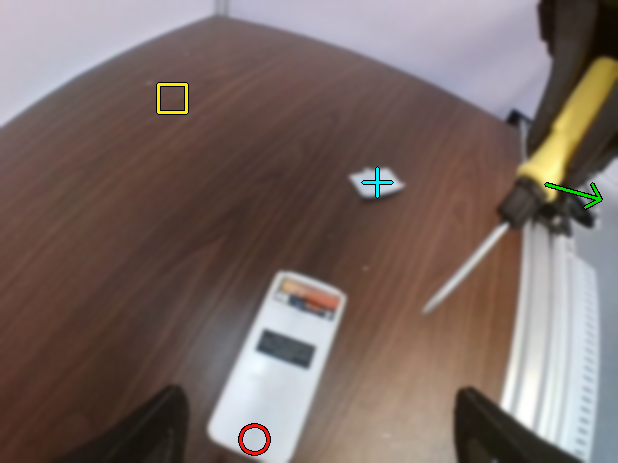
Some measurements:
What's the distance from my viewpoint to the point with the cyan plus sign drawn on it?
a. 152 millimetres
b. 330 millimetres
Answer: b.
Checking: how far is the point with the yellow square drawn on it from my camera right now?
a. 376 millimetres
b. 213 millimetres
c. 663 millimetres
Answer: a.
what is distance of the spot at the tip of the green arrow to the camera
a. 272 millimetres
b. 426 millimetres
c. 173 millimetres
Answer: b.
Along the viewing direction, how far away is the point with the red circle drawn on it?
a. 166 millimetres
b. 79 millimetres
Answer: a.
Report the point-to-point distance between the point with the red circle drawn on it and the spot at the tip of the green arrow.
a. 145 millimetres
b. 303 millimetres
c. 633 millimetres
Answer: c.
